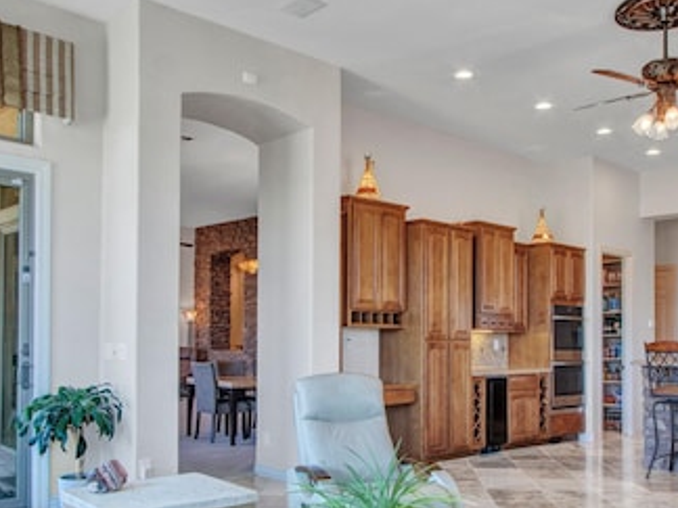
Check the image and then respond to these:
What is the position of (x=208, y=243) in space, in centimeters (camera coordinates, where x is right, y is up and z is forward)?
(-235, 15, 1295)

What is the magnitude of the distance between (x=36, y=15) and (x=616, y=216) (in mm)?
6836

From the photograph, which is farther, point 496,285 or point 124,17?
point 496,285

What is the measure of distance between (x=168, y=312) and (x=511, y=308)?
413cm

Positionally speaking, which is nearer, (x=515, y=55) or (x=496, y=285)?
(x=515, y=55)

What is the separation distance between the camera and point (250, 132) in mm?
6322

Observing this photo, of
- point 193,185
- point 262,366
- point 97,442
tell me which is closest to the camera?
point 97,442

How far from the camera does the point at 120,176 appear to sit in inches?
200

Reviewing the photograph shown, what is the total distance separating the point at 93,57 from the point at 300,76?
5.13ft

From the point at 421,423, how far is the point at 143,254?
3.14 metres

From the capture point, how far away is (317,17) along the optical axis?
17.1 ft

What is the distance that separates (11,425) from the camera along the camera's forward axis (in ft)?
16.2

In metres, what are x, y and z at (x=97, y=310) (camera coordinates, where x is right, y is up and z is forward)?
(-1.74, -0.42, 5.17)

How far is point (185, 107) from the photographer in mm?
5686

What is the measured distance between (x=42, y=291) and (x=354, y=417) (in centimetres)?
241

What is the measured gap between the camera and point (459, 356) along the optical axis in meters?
6.98

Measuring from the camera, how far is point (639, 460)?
6731 millimetres

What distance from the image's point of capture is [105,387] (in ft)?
16.2

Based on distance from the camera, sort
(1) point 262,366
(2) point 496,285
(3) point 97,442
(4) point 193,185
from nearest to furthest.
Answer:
(3) point 97,442, (1) point 262,366, (2) point 496,285, (4) point 193,185

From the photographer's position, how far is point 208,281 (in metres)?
12.8

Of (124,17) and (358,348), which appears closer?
(124,17)

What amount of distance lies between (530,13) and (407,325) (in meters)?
3.04

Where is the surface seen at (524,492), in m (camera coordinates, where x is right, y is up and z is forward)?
(1.47, -1.90, 5.40)
